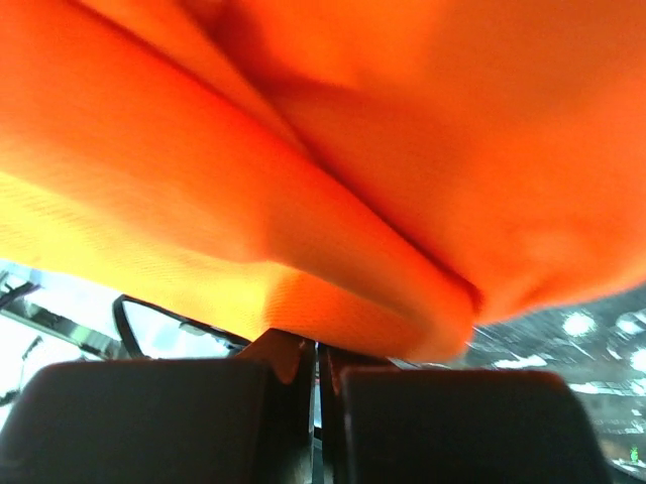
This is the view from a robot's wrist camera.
What depth would a depth sensor at the camera report for the spot at (179, 138)? (in cm)
Answer:
Its depth is about 7.7 cm.
Range to the spot at (195, 201)? (in cm)
Answer:
About 8.2 cm.
Any idea how far the spot at (195, 201) is from the spot at (598, 173)? (in cm)
Answer:
Best guess: 8.7 cm.
What's the depth of the spot at (598, 173) in this frame? (in cm)
Answer:
Roughly 8.5 cm.
Depth reading at the spot at (573, 114)? (in cm)
Answer:
Depth: 7.7 cm.
distance from the spot at (179, 138) to the spot at (154, 26)? (in cm)
Answer:
Estimated: 2.1 cm.
